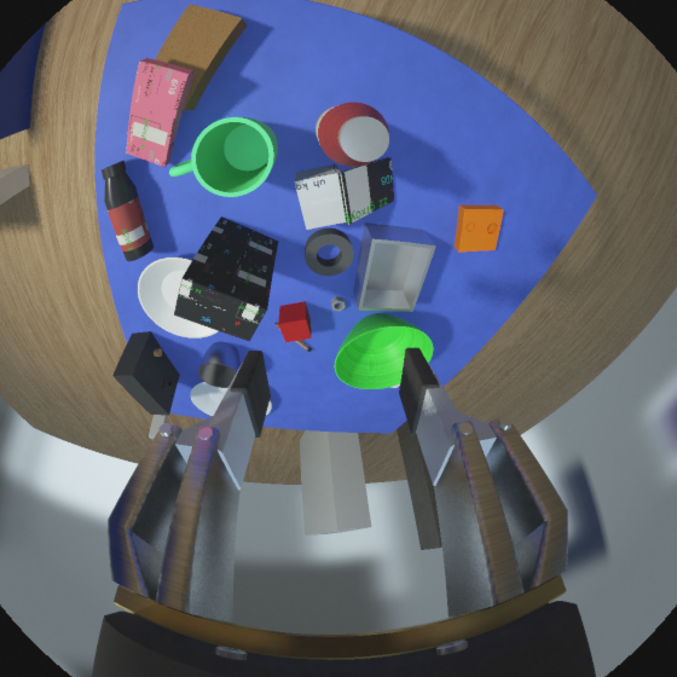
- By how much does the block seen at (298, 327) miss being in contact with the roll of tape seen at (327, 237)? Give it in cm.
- 6cm.
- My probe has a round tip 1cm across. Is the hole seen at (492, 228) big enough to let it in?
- Yep.
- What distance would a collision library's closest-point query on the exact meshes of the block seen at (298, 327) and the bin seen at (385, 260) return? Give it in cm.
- 7cm.
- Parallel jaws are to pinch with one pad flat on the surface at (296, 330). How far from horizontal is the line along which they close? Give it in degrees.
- 90°.
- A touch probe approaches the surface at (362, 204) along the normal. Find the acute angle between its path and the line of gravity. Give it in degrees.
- 39°.
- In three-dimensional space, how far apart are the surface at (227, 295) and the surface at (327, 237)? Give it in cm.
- 15cm.
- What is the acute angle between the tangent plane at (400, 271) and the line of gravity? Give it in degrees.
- 89°.
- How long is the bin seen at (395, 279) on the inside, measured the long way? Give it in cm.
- 10cm.
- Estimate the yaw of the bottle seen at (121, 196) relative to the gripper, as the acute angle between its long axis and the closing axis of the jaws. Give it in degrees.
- 88°.
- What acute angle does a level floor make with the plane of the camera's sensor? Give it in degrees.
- 48°.
